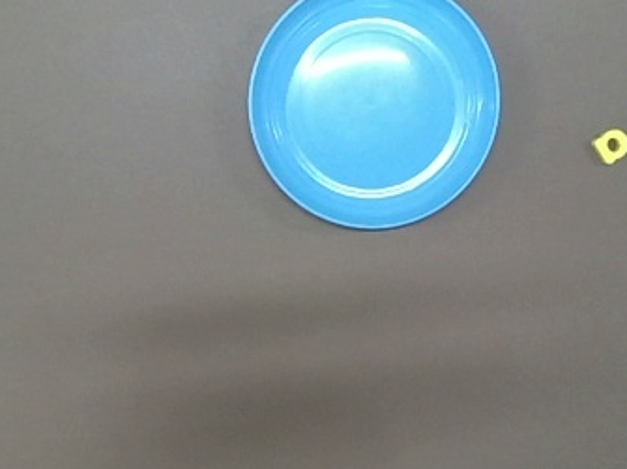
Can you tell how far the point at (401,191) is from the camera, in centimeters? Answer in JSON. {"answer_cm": 59}
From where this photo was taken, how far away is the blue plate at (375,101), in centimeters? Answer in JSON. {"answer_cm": 59}
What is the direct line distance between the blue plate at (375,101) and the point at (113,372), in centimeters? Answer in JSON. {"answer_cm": 32}
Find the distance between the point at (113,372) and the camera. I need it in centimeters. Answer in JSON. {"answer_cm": 62}
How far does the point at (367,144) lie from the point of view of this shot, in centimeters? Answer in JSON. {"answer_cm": 59}
